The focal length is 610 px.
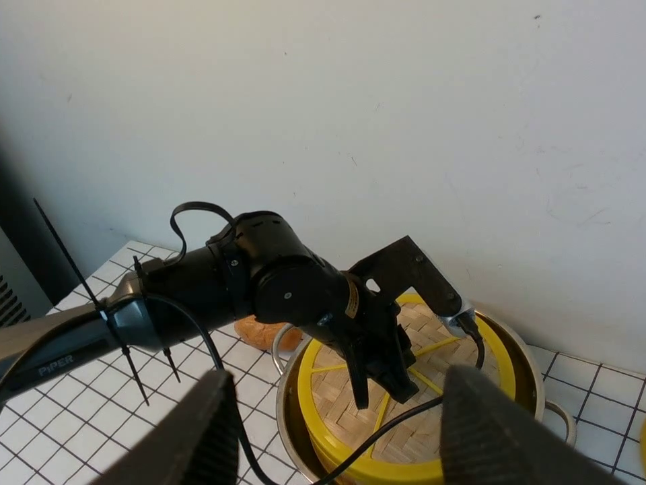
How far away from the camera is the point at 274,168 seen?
781 millimetres

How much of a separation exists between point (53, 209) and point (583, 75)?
38.79 inches

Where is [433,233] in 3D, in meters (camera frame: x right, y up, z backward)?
(0.130, 0.011, -0.716)

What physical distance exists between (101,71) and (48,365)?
21.37 inches

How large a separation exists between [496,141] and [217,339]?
472 mm

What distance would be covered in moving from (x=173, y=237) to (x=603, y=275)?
0.660 meters

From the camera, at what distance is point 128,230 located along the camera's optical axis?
1.075 m

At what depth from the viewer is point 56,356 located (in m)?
0.404

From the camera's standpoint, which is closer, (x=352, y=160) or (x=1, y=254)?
(x=352, y=160)

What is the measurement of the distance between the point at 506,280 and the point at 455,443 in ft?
2.052

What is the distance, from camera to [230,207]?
882mm

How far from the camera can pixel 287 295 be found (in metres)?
0.442

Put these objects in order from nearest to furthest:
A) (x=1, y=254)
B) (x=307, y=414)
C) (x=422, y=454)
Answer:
(x=422, y=454), (x=307, y=414), (x=1, y=254)

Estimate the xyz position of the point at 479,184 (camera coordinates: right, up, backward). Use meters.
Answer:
(0.163, 0.060, -0.640)

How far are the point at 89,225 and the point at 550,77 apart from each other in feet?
2.895

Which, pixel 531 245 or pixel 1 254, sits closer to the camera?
pixel 531 245

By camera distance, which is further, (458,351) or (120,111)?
(120,111)

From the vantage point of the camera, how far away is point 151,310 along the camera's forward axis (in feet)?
1.344

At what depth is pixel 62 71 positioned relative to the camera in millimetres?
874

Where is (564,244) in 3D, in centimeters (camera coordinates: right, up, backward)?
(24.9, -0.3, -63.6)

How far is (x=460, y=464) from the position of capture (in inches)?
4.15

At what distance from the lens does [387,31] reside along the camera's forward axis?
1.912ft

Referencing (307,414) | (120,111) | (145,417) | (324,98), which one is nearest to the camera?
(307,414)
